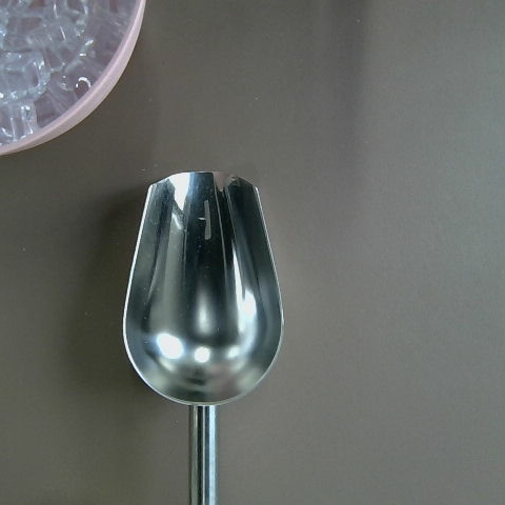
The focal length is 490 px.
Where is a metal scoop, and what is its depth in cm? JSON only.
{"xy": [204, 309], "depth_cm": 31.1}
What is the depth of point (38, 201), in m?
0.335
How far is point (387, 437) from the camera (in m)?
0.337
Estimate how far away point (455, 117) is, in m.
0.322
